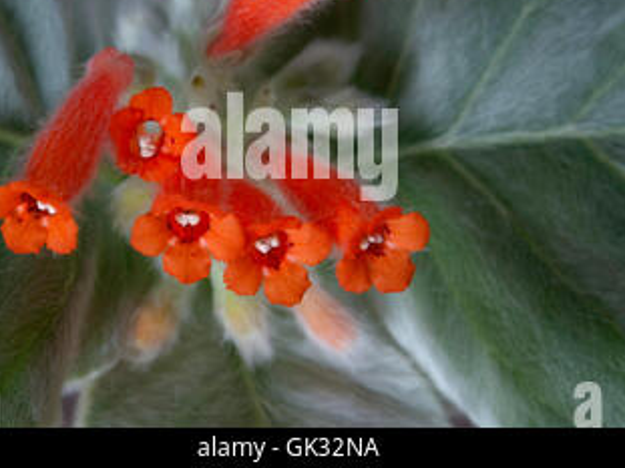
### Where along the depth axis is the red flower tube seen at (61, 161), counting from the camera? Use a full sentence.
Seen from the camera, the red flower tube seen at (61, 161) lies at a depth of 18.2 cm.

